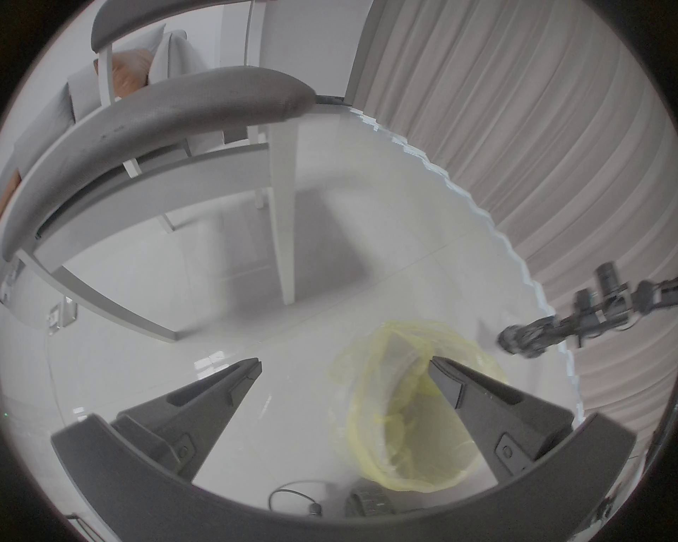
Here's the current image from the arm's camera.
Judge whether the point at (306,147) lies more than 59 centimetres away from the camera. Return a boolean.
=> True
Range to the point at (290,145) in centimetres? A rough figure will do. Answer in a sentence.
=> The point at (290,145) sits 13 centimetres from the camera.
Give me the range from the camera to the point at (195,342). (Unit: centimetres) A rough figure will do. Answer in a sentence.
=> The distance from the camera to the point at (195,342) is 36 centimetres.
